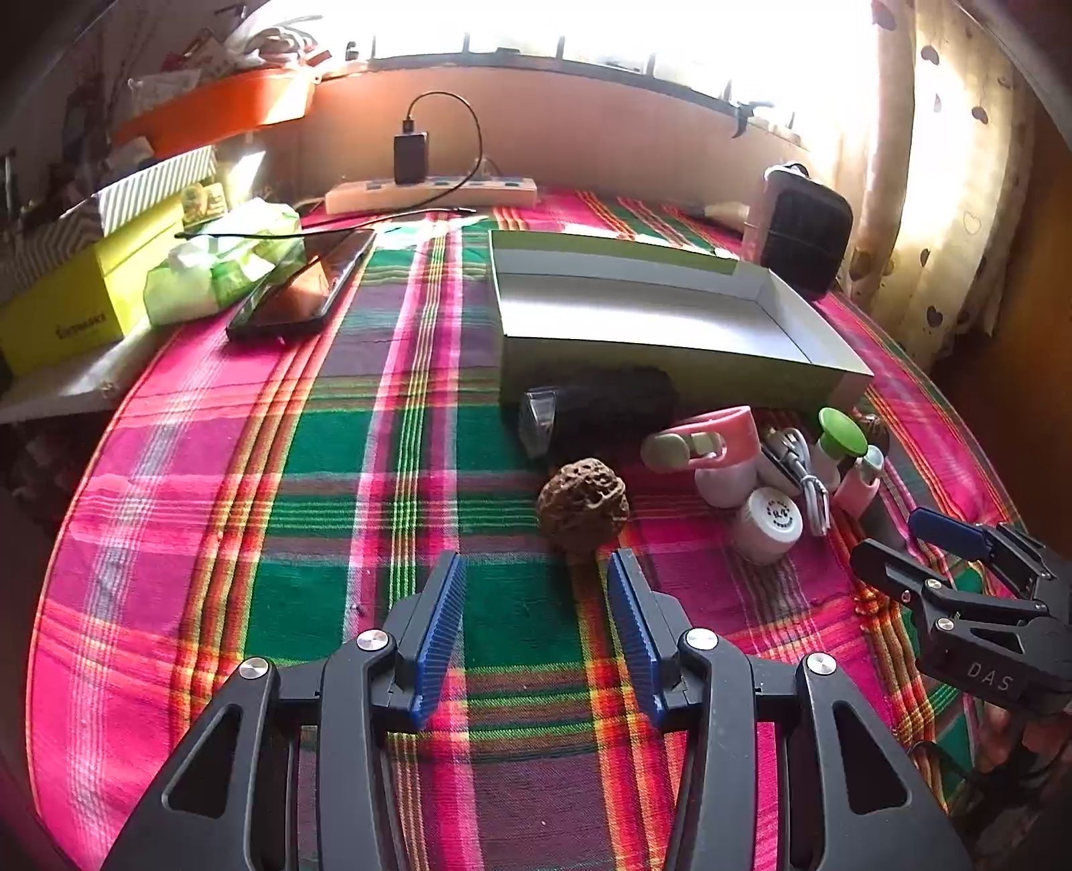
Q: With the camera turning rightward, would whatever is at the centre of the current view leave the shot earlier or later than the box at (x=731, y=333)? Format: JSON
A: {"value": "earlier"}
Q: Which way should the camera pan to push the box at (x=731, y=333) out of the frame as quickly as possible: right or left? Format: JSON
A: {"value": "left"}
